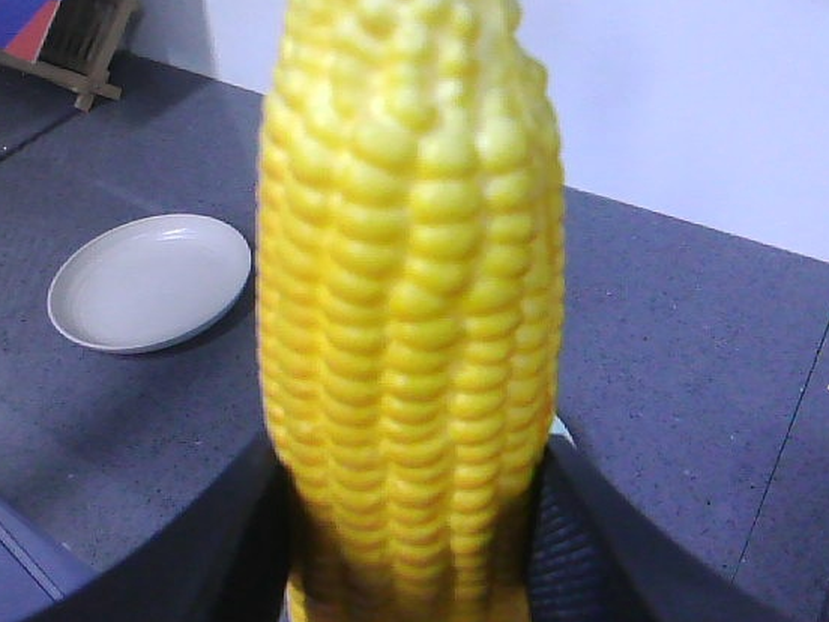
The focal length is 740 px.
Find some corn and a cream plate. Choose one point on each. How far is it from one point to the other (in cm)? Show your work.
Corn: pixel (409, 182), depth ≈ 7.5 cm
Cream plate: pixel (155, 280), depth ≈ 78.2 cm
Offset across the image ≈ 27.1 cm
Depth offset = 78.2 - 7.5 = 70.7 cm
Straight-line distance = sqrt(offset across the image^2 + depth offset^2) = sqrt(27.1^2 + 70.7^2) = 75.7 cm
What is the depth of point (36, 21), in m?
0.858
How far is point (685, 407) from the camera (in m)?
0.614
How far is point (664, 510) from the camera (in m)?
0.549
